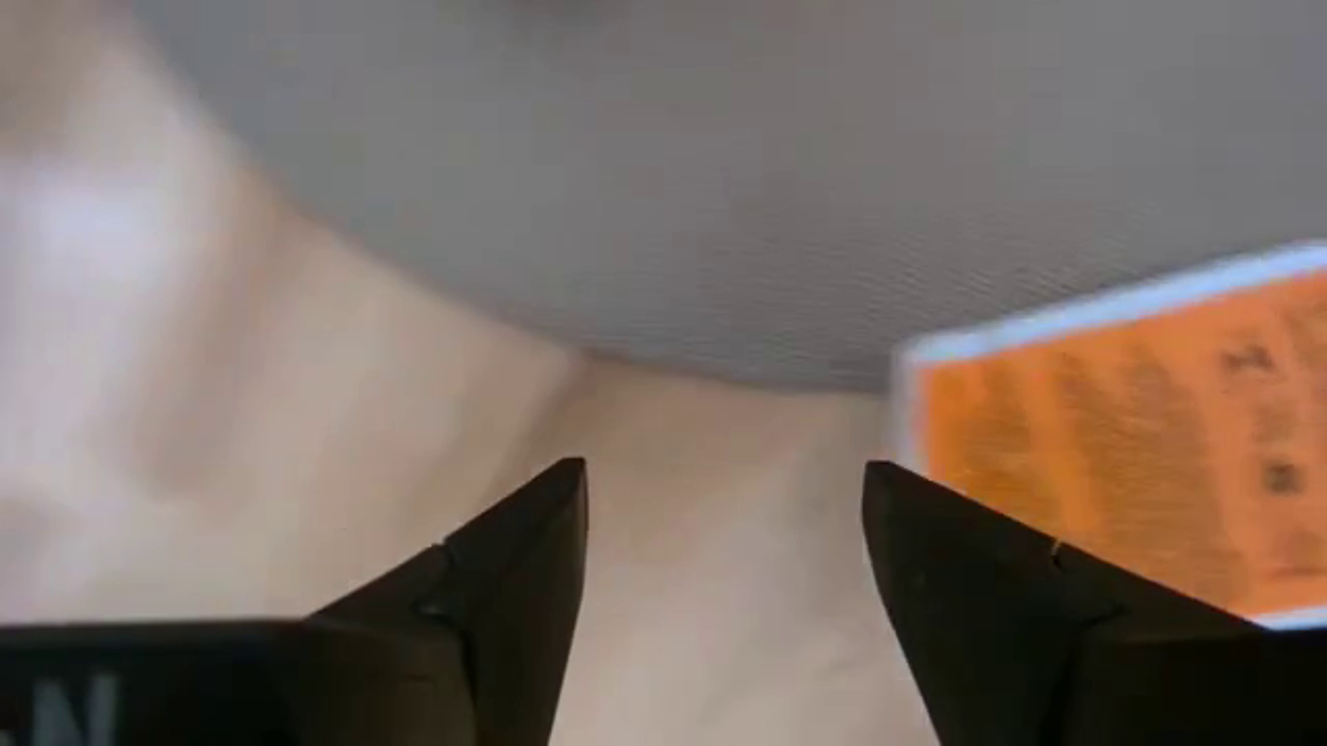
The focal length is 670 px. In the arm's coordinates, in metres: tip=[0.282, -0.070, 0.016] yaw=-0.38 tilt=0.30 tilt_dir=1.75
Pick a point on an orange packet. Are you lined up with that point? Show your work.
Orange packet: pixel (1133, 434)
Spot straight below the gripper: (741, 461)
Offset right in the image ≈ 0.068 m
Offset up in the image ≈ 0.008 m
Image right, in the arm's axes = (cos(yaw), sin(yaw)) = (cos(-0.38), sin(-0.38)) = (0.929, -0.371)
Image up, in the arm's axes = (-sin(yaw), cos(yaw)) = (0.371, 0.929)
Move = offset right × image right + offset up × image up = 0.068 × (0.929, -0.371) + 0.008 × (0.371, 0.929) = (0.066, -0.018) m
New position = tip + move = (0.282, -0.070) + (0.066, -0.018) = (0.348, -0.088) m
Length of the move = √(0.066² + (-0.018)²) = 0.068 m
Lined up (within 0.02 m)? 0.068 ≥ 0.02, so no
